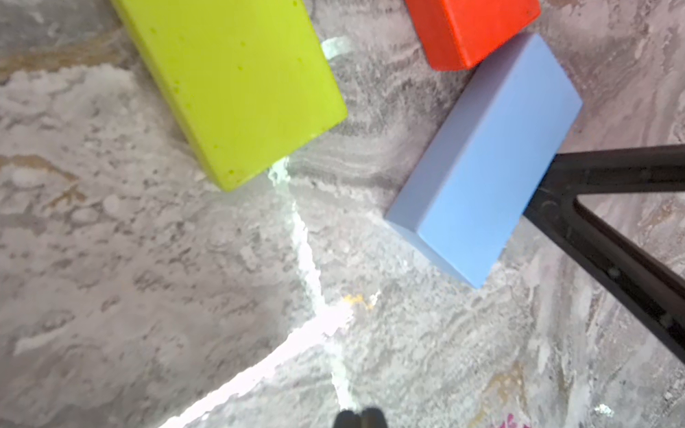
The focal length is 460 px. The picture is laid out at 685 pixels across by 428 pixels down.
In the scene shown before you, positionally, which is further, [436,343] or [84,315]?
[436,343]

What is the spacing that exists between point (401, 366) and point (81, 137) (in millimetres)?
98

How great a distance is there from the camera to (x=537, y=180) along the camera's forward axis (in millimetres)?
125

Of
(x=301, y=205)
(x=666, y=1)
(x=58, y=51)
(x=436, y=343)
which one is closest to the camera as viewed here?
(x=58, y=51)

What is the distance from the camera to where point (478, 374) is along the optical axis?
0.152m

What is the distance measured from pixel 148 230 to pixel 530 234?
0.116 m

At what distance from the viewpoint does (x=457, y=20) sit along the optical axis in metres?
0.104

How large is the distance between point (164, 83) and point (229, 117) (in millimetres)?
12

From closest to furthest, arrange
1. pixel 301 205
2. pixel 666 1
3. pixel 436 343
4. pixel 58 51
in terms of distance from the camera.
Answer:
pixel 58 51, pixel 301 205, pixel 436 343, pixel 666 1

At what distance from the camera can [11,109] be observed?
82 mm

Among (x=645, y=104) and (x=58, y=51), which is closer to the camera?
(x=58, y=51)

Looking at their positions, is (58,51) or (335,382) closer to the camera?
(58,51)

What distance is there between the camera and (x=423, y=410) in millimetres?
144

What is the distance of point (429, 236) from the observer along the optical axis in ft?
0.368

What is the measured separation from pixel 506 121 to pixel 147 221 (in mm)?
88

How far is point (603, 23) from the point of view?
14.9cm

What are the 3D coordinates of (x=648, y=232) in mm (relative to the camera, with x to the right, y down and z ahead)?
(125, 6, 185)

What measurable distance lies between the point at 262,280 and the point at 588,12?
0.131 m

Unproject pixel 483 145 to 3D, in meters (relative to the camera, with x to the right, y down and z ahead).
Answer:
(0.036, -0.016, 0.115)

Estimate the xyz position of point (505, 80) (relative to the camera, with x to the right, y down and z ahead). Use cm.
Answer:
(4.2, -3.2, 11.5)

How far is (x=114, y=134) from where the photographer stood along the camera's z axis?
0.090 meters

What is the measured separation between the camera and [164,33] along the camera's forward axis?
3.02 inches
